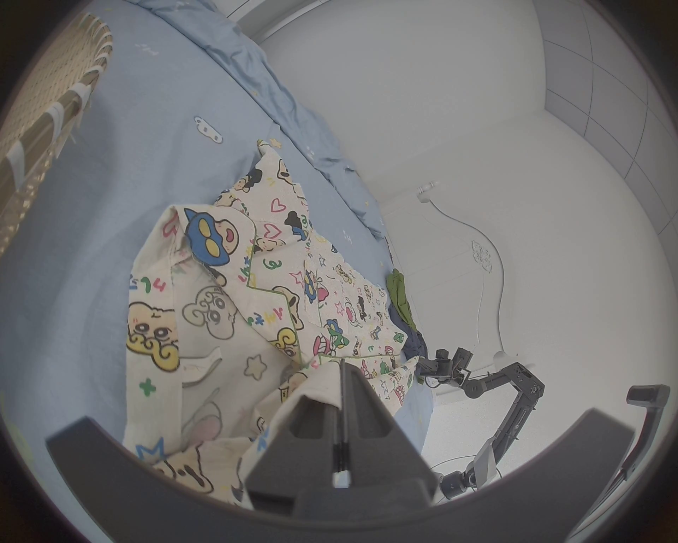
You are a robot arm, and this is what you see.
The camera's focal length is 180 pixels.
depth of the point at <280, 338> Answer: about 156 mm
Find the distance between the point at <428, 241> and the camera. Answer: about 1158 mm
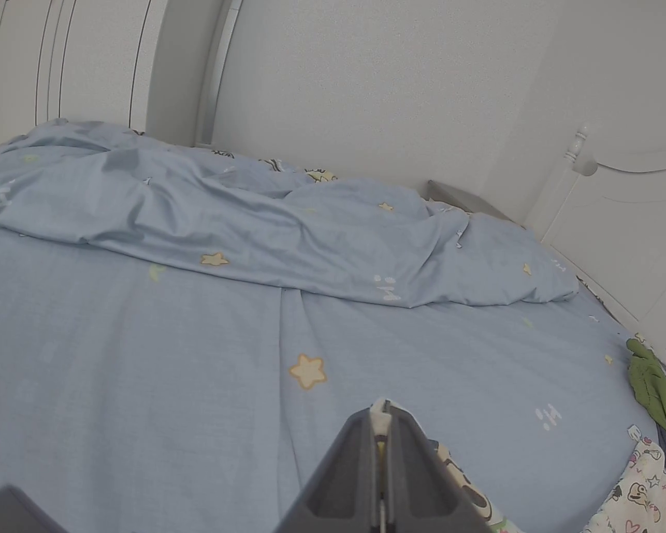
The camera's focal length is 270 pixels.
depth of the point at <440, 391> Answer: about 259 mm
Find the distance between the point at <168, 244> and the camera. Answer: about 329 mm
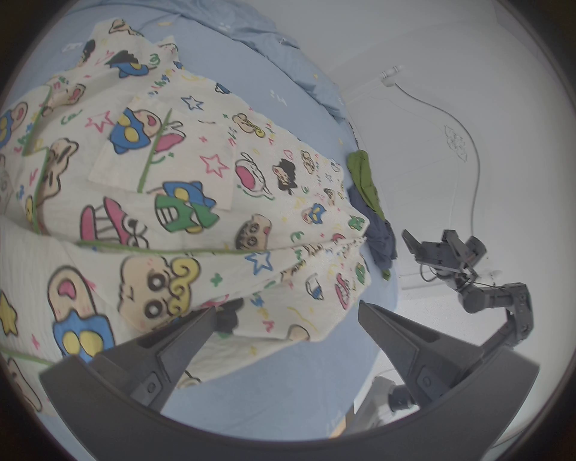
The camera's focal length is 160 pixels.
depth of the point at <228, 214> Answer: about 131 mm
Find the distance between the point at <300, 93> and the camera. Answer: about 403 mm
